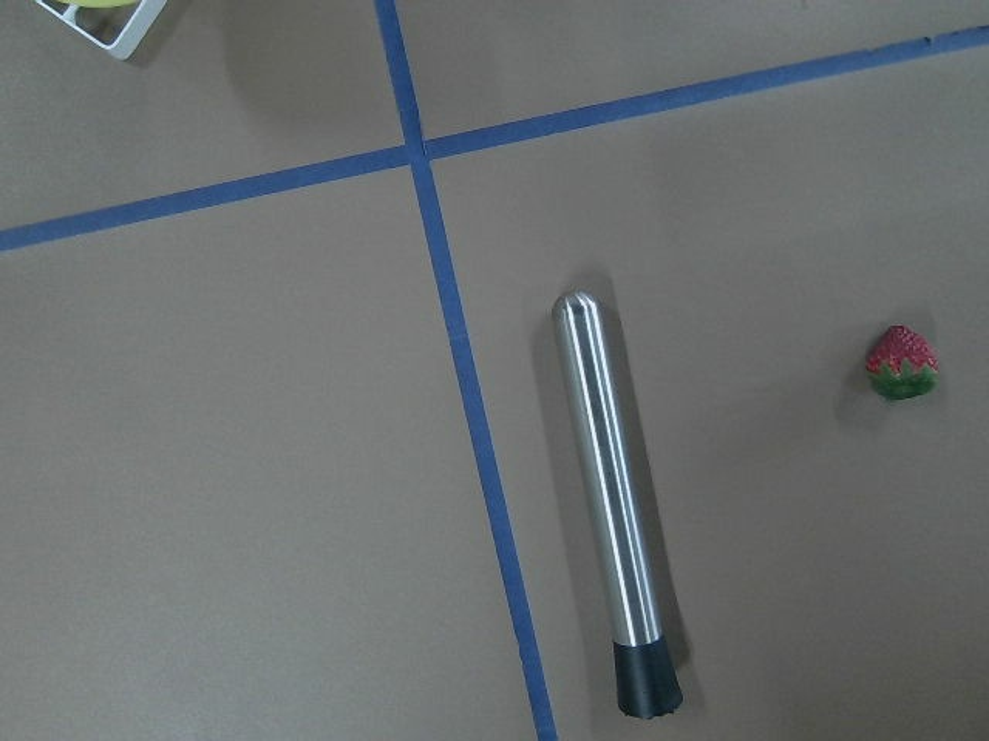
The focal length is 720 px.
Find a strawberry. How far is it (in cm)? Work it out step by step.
Pixel: (901, 363)
Opposite edges: (885, 395), (923, 338)
Span in the image = sqrt((923 - 885)^2 + (395 - 338)^2) = 69 px
Real span: about 3.3 cm
Distance = focal length * real span / span in the image = 720 * 3.3 / 69 = 34.4 cm
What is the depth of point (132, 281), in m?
0.351
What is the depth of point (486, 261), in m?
0.358
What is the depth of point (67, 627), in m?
0.357
